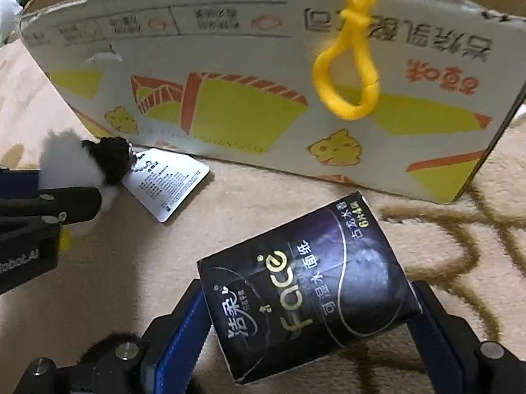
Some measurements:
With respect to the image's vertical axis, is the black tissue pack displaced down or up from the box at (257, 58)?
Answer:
down
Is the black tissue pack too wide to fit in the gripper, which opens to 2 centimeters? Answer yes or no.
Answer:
Yes
